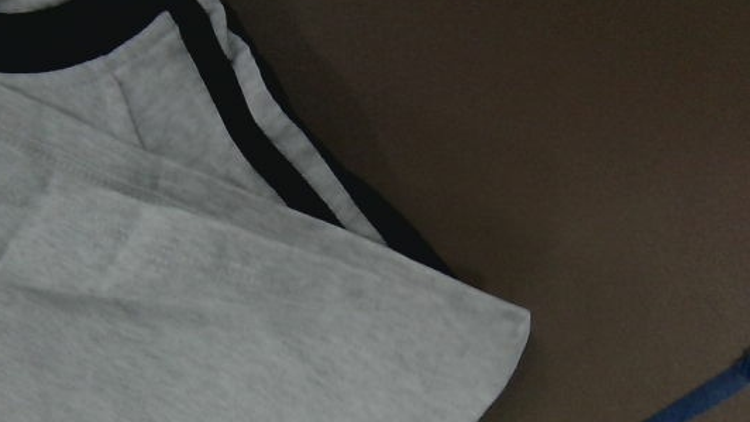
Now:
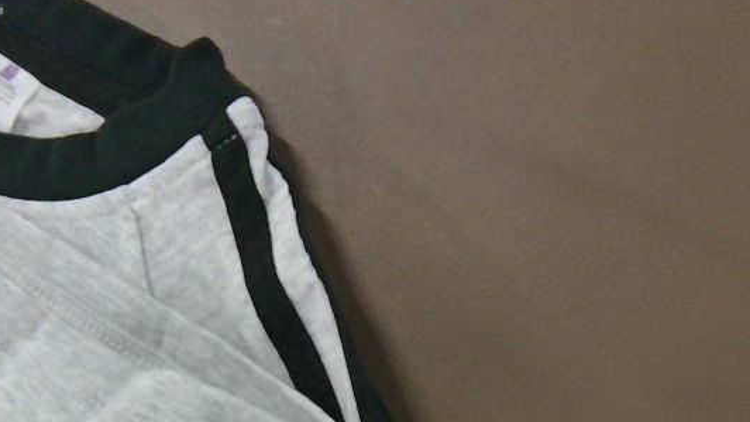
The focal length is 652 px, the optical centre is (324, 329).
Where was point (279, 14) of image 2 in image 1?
out of view
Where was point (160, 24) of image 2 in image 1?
out of view
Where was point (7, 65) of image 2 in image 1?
out of view
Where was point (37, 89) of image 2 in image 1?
out of view
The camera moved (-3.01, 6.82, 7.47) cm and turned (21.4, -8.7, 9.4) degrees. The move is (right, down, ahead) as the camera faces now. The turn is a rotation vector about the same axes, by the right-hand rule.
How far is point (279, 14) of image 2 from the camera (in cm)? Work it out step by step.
Match in image 1: out of view, so can't triangulate
Estimated depth ≈ 19.3 cm
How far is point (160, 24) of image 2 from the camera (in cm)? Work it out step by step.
Match in image 1: out of view, so can't triangulate
Estimated depth ≈ 20.4 cm
